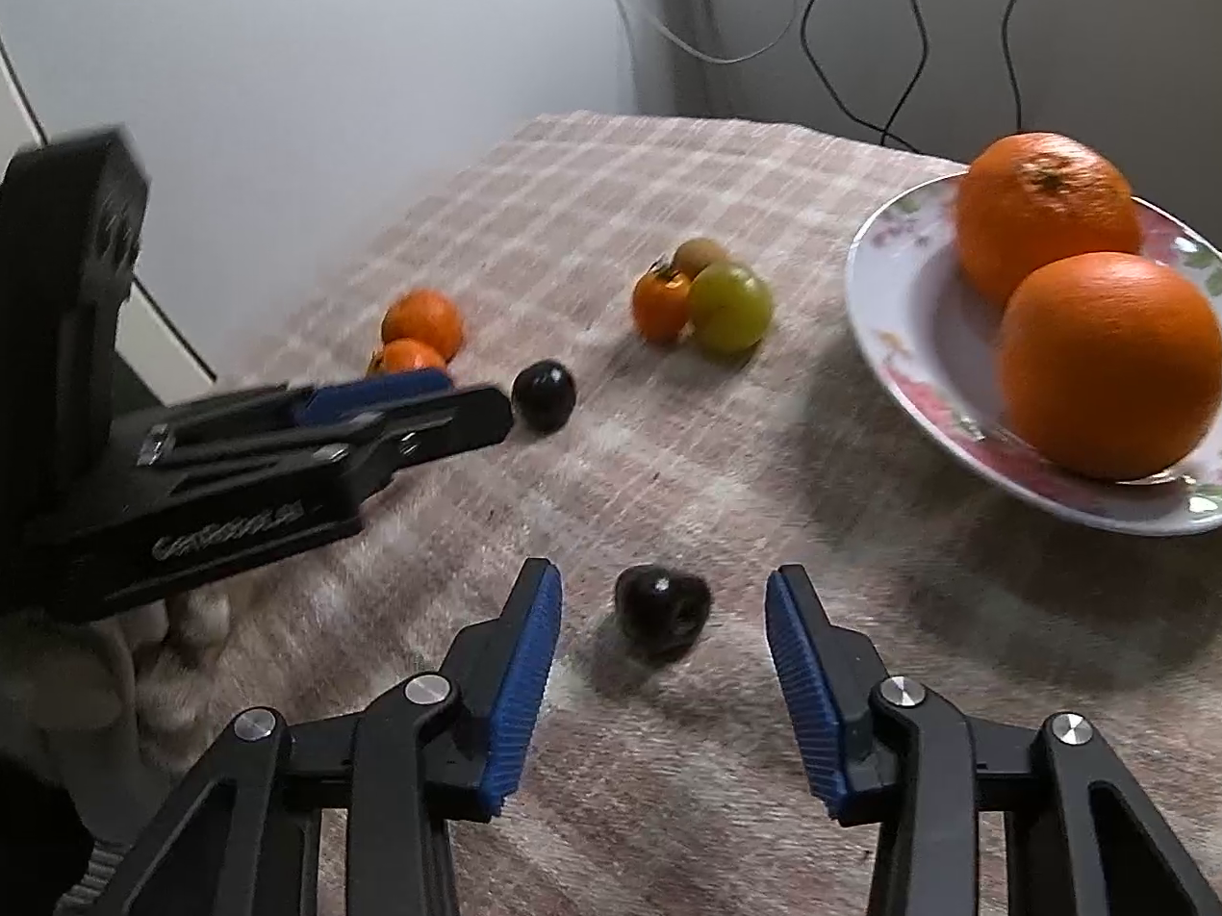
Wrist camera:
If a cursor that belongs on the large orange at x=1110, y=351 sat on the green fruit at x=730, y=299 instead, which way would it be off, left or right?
Left
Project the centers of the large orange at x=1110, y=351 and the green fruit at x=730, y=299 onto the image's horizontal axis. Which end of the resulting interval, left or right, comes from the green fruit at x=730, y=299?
Left
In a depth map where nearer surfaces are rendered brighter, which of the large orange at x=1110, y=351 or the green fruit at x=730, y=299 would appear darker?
The green fruit
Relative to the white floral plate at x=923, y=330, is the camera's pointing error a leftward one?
Yes
